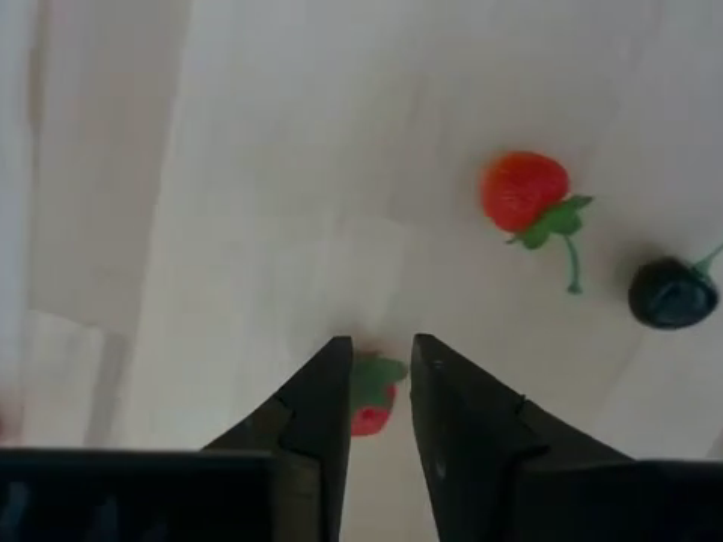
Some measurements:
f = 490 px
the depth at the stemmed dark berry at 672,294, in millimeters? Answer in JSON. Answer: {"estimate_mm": 160}
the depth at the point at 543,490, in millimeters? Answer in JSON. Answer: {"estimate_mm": 47}
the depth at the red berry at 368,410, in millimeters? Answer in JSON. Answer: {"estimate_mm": 181}
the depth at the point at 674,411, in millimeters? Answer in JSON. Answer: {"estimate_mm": 194}
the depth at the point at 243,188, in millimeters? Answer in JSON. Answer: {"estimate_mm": 170}
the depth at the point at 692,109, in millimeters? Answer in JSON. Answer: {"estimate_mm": 157}
